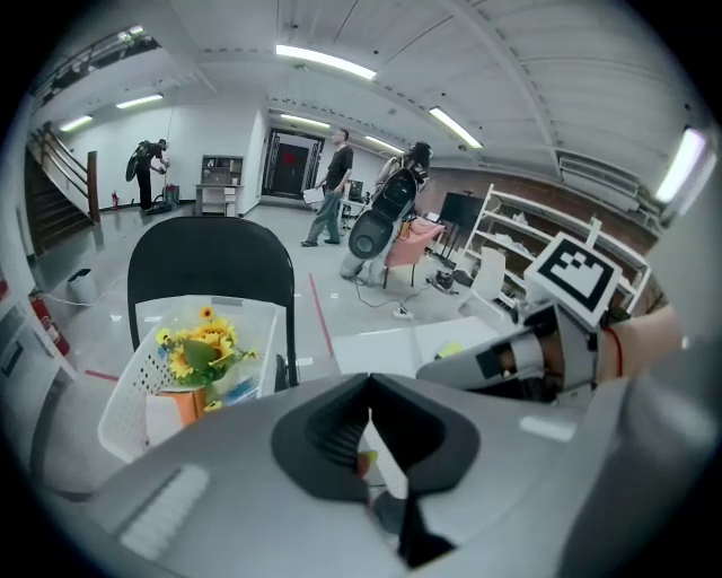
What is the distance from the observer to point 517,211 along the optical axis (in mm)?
2615

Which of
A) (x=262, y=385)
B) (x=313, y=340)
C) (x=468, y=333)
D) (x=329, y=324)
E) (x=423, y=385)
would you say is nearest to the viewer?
(x=423, y=385)

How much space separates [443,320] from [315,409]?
186.8 cm

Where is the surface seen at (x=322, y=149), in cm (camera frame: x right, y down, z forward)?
(-145.1, -457.3, 461.4)

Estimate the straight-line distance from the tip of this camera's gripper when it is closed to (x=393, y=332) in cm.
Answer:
59.8

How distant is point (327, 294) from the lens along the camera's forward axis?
62.10 inches

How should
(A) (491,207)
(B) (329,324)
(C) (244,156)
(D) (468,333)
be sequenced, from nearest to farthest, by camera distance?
(D) (468,333) → (B) (329,324) → (C) (244,156) → (A) (491,207)

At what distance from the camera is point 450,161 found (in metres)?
3.923

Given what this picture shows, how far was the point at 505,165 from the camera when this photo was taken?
265.1 cm

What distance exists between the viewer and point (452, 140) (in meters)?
2.675

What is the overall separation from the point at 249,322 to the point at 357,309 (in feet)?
3.781

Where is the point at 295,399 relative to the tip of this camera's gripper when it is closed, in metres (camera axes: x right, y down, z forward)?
(-0.042, 0.000, -0.041)

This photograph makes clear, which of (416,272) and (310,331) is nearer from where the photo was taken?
(310,331)

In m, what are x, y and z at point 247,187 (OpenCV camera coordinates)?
(-2.634, -2.226, 3.012)

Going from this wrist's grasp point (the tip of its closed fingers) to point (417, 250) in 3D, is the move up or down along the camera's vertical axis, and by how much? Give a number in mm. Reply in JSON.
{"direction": "up", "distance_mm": 497}

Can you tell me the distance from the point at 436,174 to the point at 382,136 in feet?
6.411

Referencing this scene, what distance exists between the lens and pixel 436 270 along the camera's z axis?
3206 millimetres

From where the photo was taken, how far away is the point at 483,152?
2.867 metres

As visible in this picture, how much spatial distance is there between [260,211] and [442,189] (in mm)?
5123

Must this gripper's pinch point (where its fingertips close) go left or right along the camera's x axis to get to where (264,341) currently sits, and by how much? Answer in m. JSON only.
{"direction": "left", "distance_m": 0.264}

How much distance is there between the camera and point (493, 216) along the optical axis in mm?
2644

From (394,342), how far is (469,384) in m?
0.551

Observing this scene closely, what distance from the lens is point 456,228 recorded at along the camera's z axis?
3.810 meters

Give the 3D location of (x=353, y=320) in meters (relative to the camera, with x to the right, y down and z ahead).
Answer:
(-0.099, 0.261, 1.352)

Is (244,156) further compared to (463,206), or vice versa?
(463,206)

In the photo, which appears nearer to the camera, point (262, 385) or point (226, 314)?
point (262, 385)

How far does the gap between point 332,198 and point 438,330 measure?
88.30 inches
